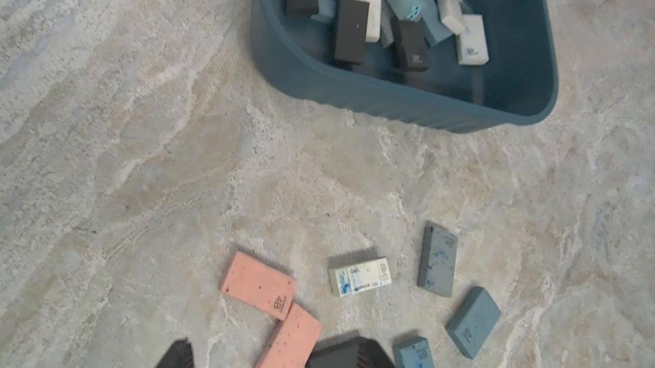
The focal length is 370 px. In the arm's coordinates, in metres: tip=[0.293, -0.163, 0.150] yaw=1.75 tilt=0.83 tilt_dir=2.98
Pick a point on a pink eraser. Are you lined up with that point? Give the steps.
Pink eraser: pixel (287, 360)
Where the gripper would land if lowered straight down: (199, 305)
Offset right in the picture ≈ 0.053 m
Offset up in the picture ≈ -0.029 m
Picture right, in the arm's axes = (cos(yaw), sin(yaw)) = (cos(1.75), sin(1.75)) = (-0.178, 0.984)
Picture up, in the arm's axes = (-sin(yaw), cos(yaw)) = (-0.984, -0.178)
Move = offset right × picture right + offset up × picture up = 0.053 × (-0.178, 0.984) + (-0.029) × (-0.984, -0.178) = (0.019, 0.057) m
New position = tip + move = (0.293, -0.163) + (0.019, 0.057) = (0.312, -0.106) m
Length of the move = √(0.019² + 0.057²) = 0.060 m
Lined up (within 0.02 m)? 0.060 ≥ 0.02, so no
